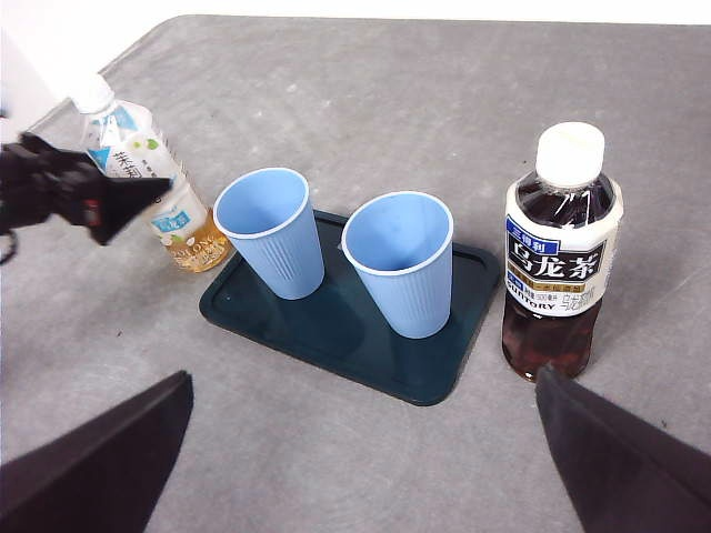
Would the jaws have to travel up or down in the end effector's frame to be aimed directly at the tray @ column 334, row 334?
Go down.
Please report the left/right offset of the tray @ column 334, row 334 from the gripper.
My estimate is 26 mm to the left.
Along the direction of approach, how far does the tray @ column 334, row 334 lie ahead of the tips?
Approx. 288 mm.
